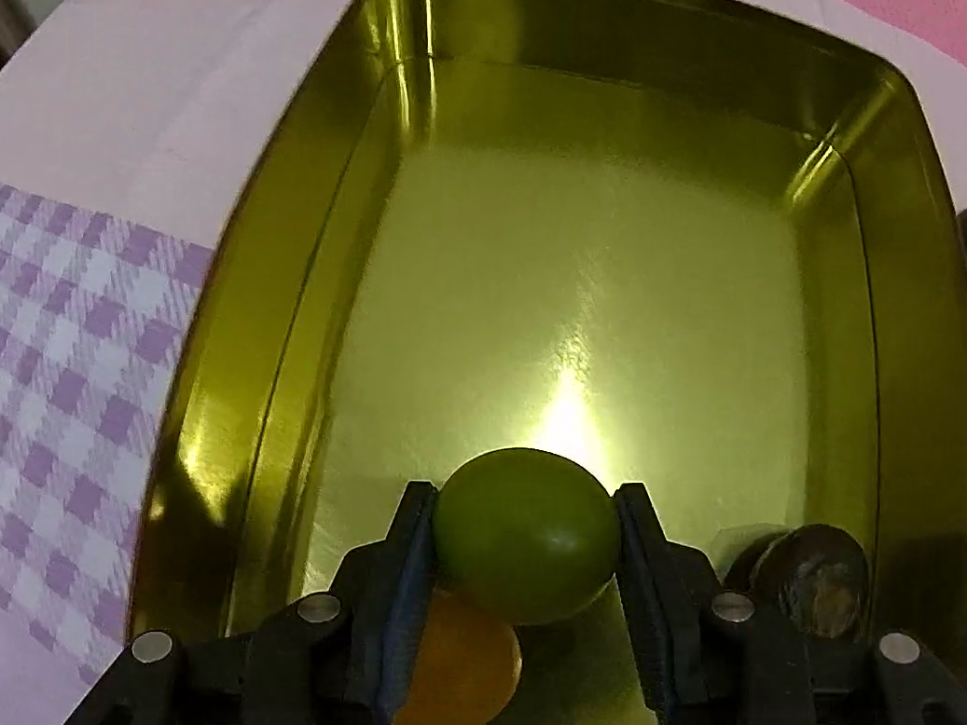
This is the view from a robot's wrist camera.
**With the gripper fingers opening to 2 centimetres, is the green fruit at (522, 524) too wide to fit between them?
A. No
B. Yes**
B. Yes

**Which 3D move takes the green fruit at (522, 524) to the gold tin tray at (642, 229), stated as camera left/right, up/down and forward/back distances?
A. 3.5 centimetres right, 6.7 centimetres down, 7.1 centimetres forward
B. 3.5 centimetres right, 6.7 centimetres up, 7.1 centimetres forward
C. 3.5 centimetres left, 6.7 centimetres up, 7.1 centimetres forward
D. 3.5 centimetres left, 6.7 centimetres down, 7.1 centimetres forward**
B. 3.5 centimetres right, 6.7 centimetres up, 7.1 centimetres forward

